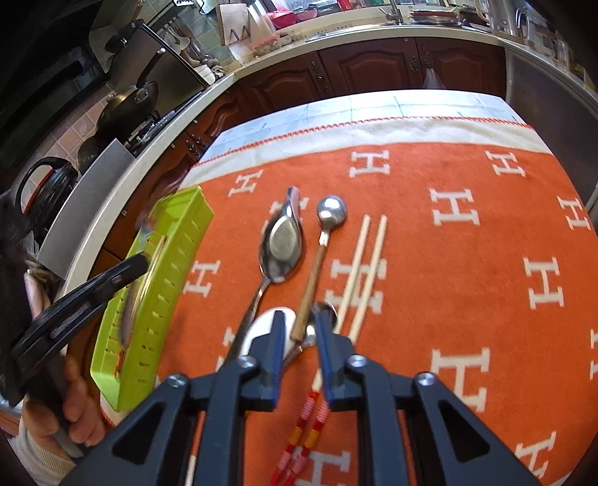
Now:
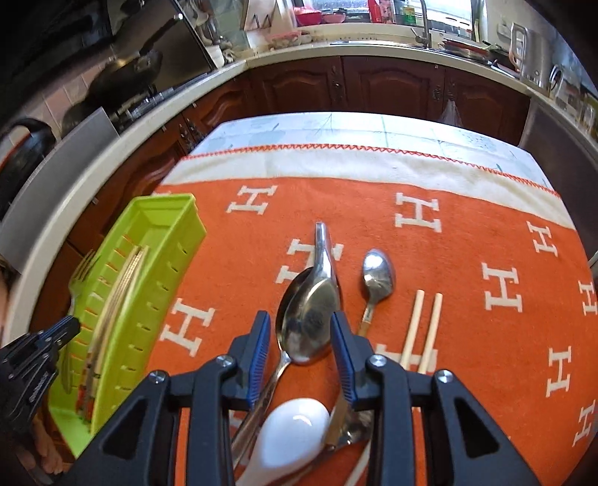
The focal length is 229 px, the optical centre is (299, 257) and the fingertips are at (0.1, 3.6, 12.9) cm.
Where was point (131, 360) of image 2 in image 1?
[161, 309]
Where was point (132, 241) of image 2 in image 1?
[160, 233]
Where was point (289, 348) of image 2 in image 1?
[270, 275]
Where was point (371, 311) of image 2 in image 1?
[327, 237]
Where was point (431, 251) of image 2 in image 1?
[379, 188]
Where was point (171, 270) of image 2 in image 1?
[189, 241]
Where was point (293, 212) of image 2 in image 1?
[274, 184]
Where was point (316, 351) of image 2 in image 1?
[287, 273]
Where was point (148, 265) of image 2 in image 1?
[168, 242]
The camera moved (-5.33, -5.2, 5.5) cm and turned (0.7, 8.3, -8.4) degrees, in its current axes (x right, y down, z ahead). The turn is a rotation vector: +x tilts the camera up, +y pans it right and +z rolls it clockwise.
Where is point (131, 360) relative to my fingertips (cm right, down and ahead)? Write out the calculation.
In image 1: (161, 309)
Lens distortion: too large to triangulate
Estimated depth: about 13.9 cm
Right of the camera: about -14.1 cm
Down from the camera: about 8.7 cm
Offset = (right, down, depth) - fingertips = (-14.1, 8.7, 13.9) - (0.1, 3.6, 12.9) = (-14.2, 5.1, 1.0) cm
Between the fingers? no
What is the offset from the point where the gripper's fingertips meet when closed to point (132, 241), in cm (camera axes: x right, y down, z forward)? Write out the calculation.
In image 1: (160, 233)
Lens distortion: too large to triangulate
Estimated depth: about 23.1 cm
Right of the camera: about -21.1 cm
Down from the camera: about -2.0 cm
Offset = (right, down, depth) - fingertips = (-21.1, -2.0, 23.1) - (0.1, 3.6, 12.9) = (-21.2, -5.6, 10.2) cm
Between the fingers? no
